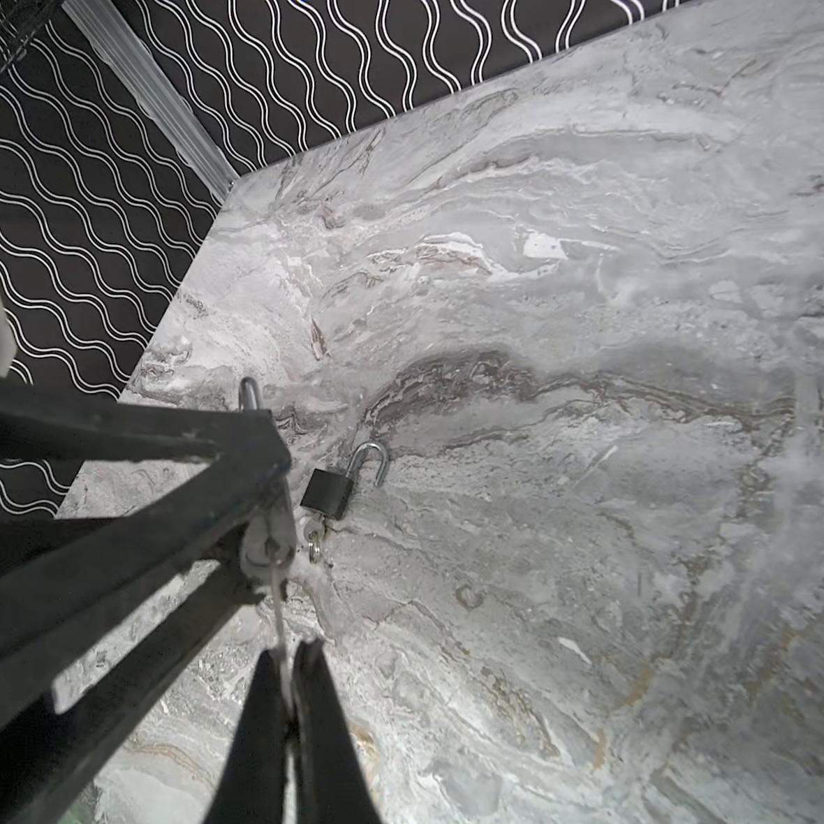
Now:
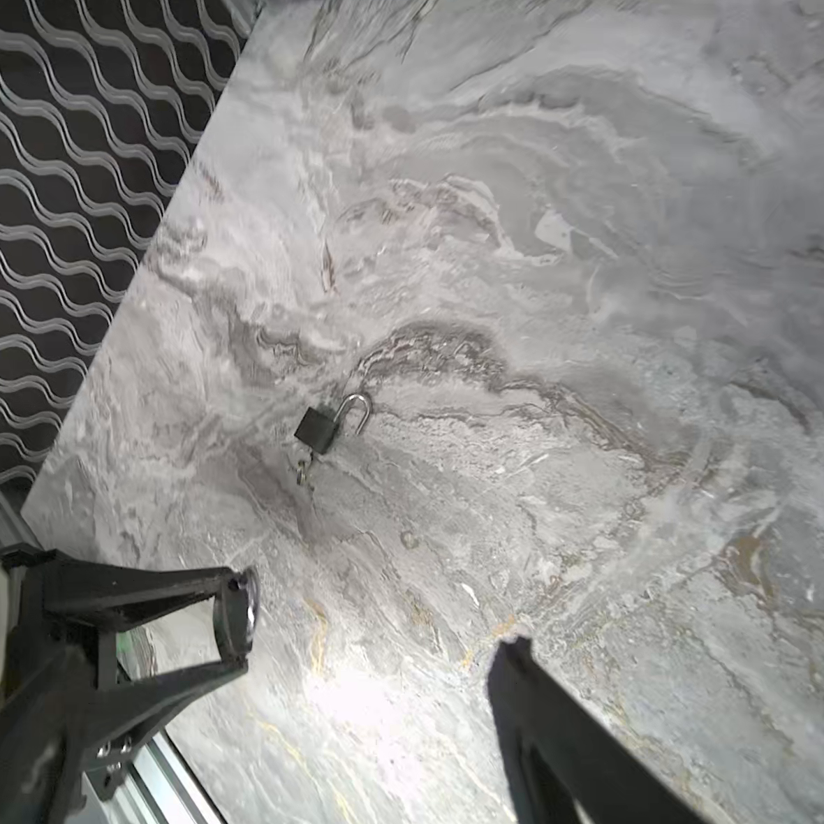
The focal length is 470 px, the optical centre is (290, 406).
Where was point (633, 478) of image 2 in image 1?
[736, 443]
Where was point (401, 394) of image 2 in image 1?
[419, 431]
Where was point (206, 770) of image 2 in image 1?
out of view
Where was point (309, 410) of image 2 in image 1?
[315, 475]
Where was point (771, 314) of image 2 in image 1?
[808, 246]
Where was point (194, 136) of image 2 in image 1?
[177, 281]
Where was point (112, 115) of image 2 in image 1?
[101, 264]
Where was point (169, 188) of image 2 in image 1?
[153, 325]
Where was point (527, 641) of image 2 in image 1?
[683, 700]
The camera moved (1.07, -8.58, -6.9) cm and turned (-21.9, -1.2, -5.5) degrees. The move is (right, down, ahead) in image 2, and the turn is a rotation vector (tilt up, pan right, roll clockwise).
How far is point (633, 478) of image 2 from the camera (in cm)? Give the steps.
Match in image 1: (736, 443)
Lens distortion: small
Corrected for the turn = (736, 443) rotated by (21.9, 1.2, 5.5) degrees = (770, 305)
Disparity in y = 305 − 478 = -173 px
Pixels from centre = 305 − 406 = -101 px
Depth = (focal length × move down − pixels from centre × move ahead) ÷ disparity = (470 × (-8.58) − (-101) × (-6.9)) ÷ (-173) = (-4032.6 − 696.9) ÷ (-173) = -4729.5 ÷ (-173) = 27.3 cm
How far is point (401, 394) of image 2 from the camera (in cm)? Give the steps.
Match in image 1: (419, 431)
Lens distortion: small
Corrected for the turn = (419, 431) rotated by (21.9, 1.2, 5.5) degrees = (442, 259)
Disparity in y = 259 − 394 = -135 px
Pixels from centre = 259 − 406 = -147 px
Depth = (focal length × move down − pixels from centre × move ahead) ÷ disparity = (470 × (-8.58) − (-147) × (-6.9)) ÷ (-135) = (-4032.6 − 1014.3) ÷ (-135) = -5046.9 ÷ (-135) = 37.4 cm
